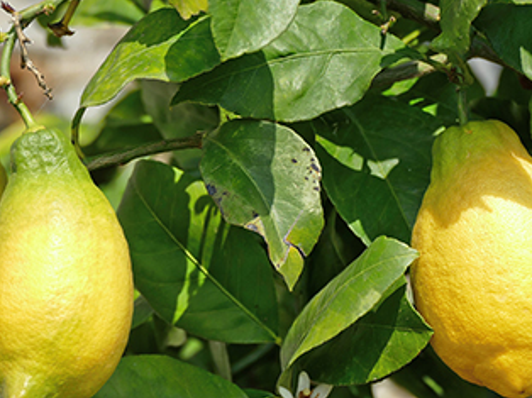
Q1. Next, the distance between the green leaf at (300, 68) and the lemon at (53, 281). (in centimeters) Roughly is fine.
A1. 13

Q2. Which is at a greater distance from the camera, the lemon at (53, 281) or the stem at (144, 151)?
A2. stem

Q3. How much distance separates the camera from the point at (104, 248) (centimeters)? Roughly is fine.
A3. 40

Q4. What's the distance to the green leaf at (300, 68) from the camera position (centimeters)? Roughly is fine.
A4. 44

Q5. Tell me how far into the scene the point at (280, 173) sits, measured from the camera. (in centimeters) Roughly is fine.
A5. 44

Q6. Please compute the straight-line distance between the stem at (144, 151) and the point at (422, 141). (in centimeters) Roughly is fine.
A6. 11

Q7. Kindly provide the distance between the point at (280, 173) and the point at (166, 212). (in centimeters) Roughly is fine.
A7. 7

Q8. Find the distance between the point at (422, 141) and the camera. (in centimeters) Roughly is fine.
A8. 47

